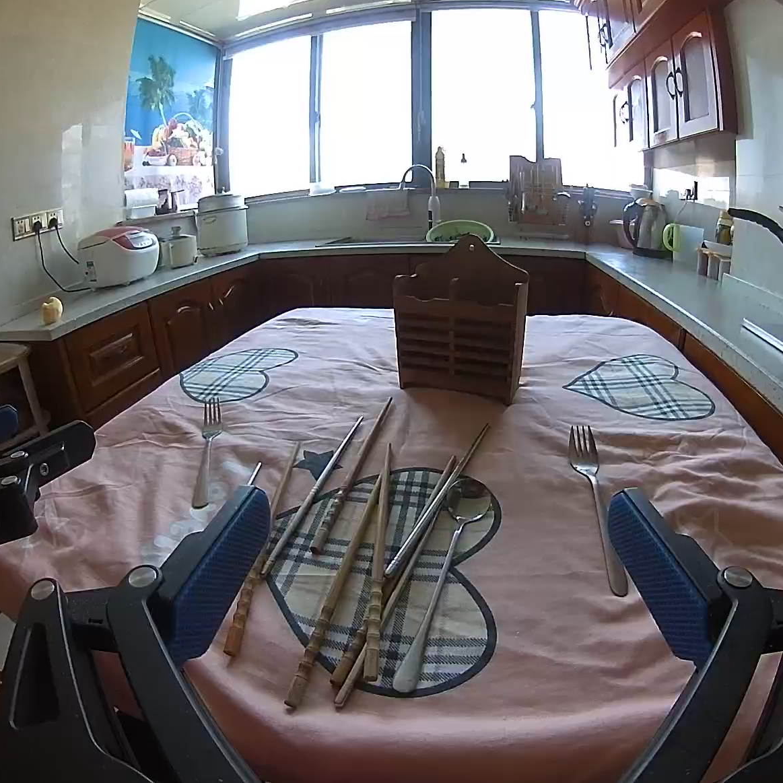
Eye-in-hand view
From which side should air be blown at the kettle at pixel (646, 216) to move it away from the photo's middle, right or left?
Left

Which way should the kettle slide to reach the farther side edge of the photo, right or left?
Left

